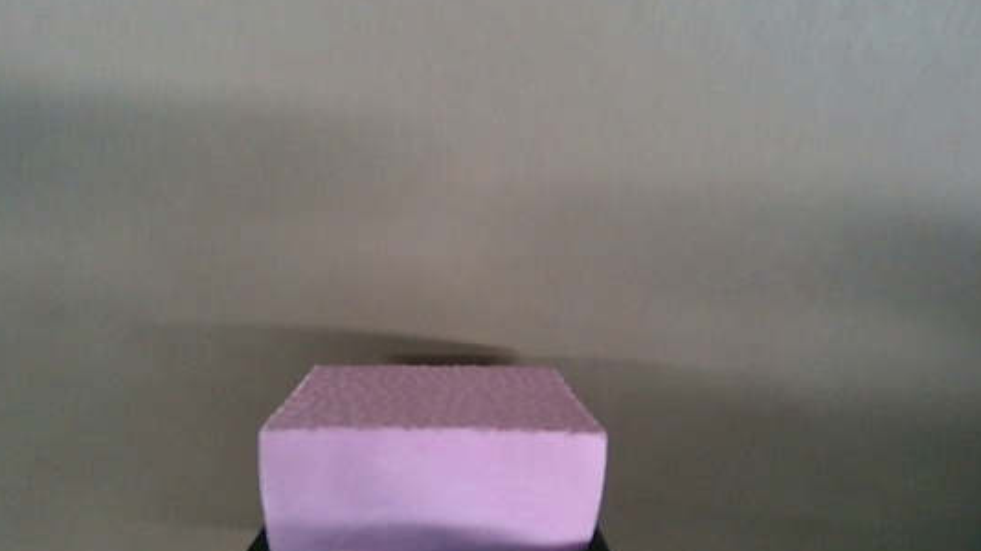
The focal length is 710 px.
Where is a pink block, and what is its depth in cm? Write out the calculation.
Location: (432, 494)
Edges: (269, 537), (590, 537)
Apparent size = 590 − 269 = 321 px
Actual size ≈ 5.7 cm
Depth = focal length × actual size ÷ apparent size = 710 × 5.7 ÷ 321 = 12.6 cm
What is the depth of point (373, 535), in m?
0.119
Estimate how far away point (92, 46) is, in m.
0.174
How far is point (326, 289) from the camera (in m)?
0.194
